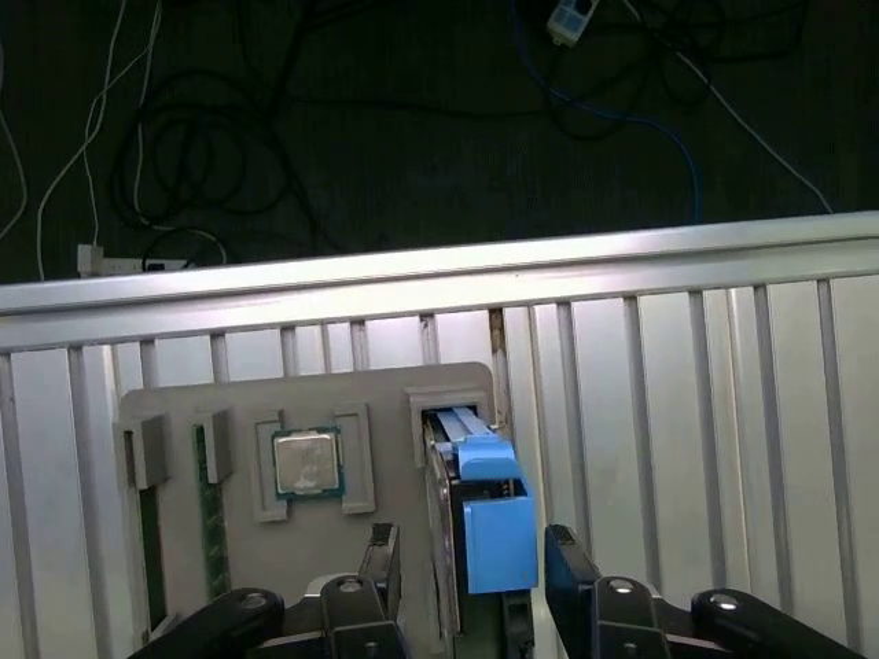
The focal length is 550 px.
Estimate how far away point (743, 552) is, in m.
0.321
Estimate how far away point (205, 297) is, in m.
0.307
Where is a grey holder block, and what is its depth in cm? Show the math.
Position in the image: (352, 418)
Edges: (350, 405), (359, 512)
Size in pixels = sqrt((359 - 350)**2 + (512 - 405)**2) = 107 px
Real size ~ 5.8 cm
Distance from the camera = focal length * real size / size in pixels = 550 * 5.8 / 107 = 29.8 cm
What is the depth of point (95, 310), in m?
0.304
